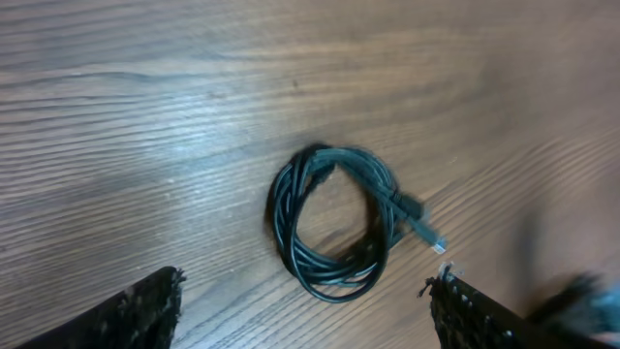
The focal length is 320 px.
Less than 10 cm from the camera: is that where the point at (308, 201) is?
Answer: no
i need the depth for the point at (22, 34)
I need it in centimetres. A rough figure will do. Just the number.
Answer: 19
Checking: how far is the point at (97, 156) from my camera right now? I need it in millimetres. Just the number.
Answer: 202
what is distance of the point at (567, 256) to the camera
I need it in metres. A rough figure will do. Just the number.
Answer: 0.44
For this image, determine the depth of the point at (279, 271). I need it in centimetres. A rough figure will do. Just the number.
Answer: 25
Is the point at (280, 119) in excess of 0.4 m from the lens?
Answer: no
